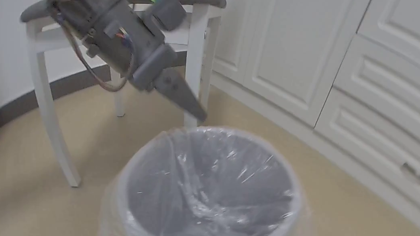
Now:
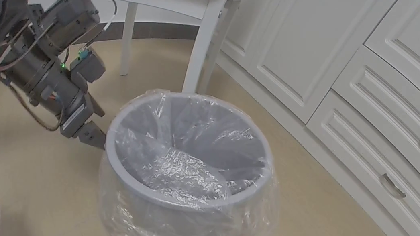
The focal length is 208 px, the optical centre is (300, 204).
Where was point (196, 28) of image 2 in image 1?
[184, 53]
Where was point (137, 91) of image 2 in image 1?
[138, 128]
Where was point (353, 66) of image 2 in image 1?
[351, 58]
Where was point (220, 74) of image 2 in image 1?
[217, 94]
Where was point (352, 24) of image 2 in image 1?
[340, 15]
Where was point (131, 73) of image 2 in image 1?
[128, 111]
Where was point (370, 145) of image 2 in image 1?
[384, 137]
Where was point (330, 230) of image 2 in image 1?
[360, 232]
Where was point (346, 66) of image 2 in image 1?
[343, 60]
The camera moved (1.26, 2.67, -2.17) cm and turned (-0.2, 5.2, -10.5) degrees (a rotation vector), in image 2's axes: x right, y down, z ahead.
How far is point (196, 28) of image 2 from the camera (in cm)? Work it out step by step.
Same point in image 1: (184, 53)
Lens distortion: too large to triangulate
Estimated depth ≈ 93.7 cm
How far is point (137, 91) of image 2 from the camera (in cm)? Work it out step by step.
Same point in image 1: (138, 128)
Lens distortion: too large to triangulate
Estimated depth ≈ 55.2 cm
